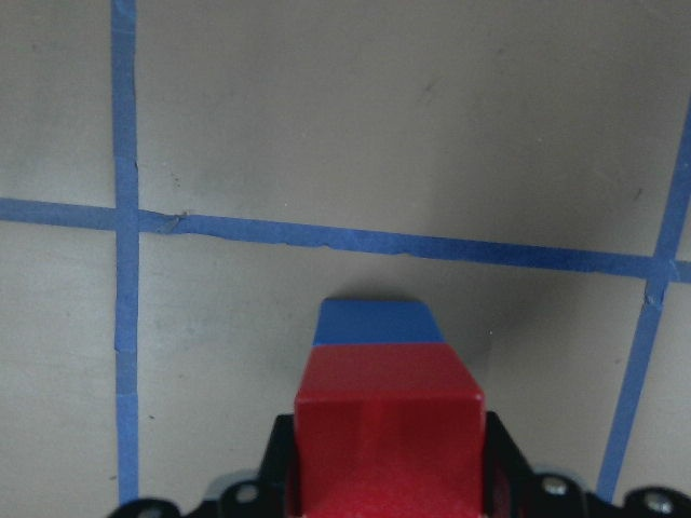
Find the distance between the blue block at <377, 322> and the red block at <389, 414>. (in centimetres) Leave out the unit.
6.7

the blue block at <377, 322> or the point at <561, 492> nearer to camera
point at <561, 492>

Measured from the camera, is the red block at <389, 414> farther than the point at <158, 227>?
no

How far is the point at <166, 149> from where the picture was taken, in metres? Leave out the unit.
0.211

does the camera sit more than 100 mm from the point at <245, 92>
yes

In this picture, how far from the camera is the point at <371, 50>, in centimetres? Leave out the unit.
20.2

